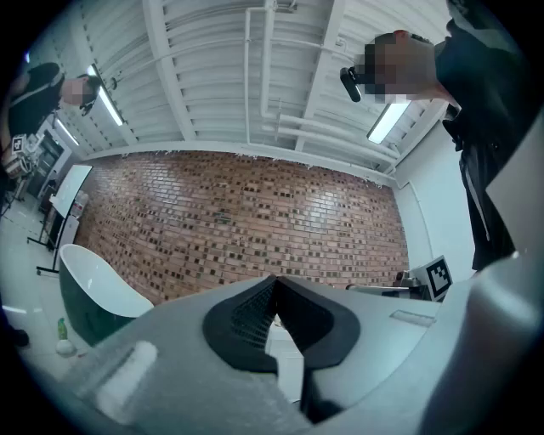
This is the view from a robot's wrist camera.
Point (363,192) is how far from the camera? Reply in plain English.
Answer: I'd estimate 1.6 m.
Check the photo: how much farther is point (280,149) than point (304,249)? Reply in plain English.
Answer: 0.4 m behind.
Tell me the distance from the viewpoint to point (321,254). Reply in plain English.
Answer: Somewhere near 1.2 m.
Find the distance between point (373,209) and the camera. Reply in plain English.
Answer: Approximately 1.5 m.
